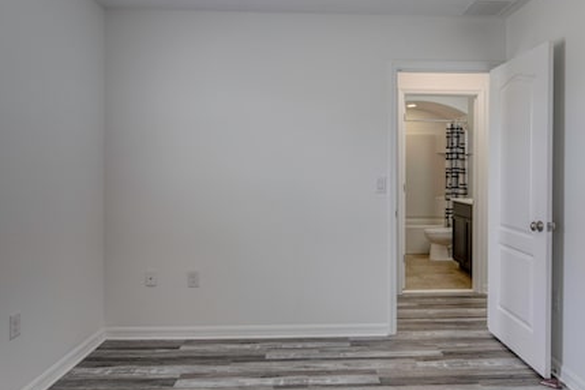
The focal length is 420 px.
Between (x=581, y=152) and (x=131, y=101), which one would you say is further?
(x=131, y=101)

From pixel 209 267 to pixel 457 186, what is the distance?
447 cm

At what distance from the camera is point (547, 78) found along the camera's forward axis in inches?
92.8

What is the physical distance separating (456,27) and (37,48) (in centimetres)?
281

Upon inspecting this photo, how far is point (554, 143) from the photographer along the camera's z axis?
2.48 meters

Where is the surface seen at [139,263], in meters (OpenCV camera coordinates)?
(-1.13, 0.51, 3.29)

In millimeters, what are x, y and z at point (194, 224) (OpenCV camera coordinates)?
(-729, 216, 3256)

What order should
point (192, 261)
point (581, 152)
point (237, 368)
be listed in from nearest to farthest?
point (581, 152) < point (237, 368) < point (192, 261)

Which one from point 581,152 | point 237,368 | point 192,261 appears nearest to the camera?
point 581,152

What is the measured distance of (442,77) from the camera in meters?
4.19

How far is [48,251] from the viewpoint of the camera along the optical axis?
2.60 m

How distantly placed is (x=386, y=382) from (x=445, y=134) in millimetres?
5150

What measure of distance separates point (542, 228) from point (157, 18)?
119 inches

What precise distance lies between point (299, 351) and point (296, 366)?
0.76 feet

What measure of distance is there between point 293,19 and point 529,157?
194 cm

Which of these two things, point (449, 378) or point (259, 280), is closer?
point (449, 378)

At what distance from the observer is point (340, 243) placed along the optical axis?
3.24m

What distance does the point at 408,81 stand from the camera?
4160mm

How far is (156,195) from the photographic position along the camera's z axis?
10.7 feet

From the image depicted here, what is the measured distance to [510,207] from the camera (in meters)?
2.80

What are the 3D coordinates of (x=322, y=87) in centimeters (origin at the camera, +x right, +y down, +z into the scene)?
(23, -82, 317)

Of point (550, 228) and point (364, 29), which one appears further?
point (364, 29)

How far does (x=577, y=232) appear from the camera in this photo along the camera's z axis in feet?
7.56
